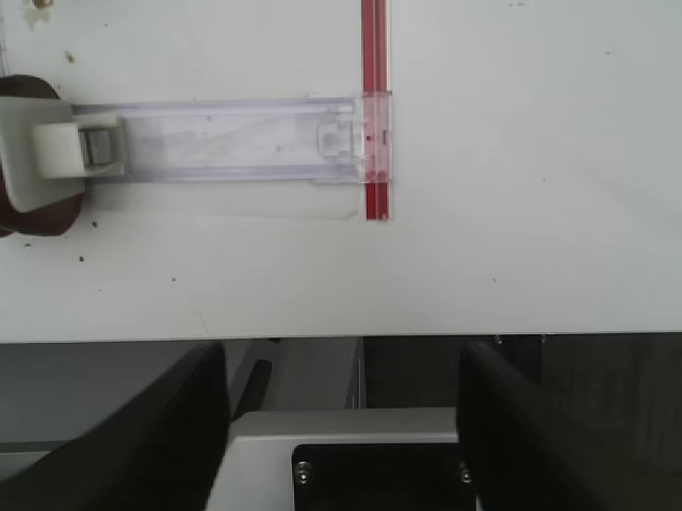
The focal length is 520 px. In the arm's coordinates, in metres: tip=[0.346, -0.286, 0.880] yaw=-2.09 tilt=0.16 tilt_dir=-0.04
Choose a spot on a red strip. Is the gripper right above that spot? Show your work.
Red strip: at (375, 59)
Where the gripper would land: (361, 249)
Offset right in the picture ~ 0.003 m
Offset up in the picture ~ 0.083 m
Picture right, in the arm's axes = (cos(yaw), sin(yaw)) = (cos(-2.09), sin(-2.09)) = (-0.496, -0.868)
Picture up, in the arm's axes = (-sin(yaw), cos(yaw)) = (0.868, -0.496)
Move = offset right * picture right + offset up * picture up = 0.003 * (-0.496, -0.868) + 0.083 * (0.868, -0.496) = (0.071, -0.044) m
New position = tip + move = (0.346, -0.286) + (0.071, -0.044) = (0.417, -0.330) m
Distance to move = sqrt(0.071**2 + (-0.044)**2) = 0.084 m
Lined up (within 0.02 m)? 0.084 >= 0.02, so no
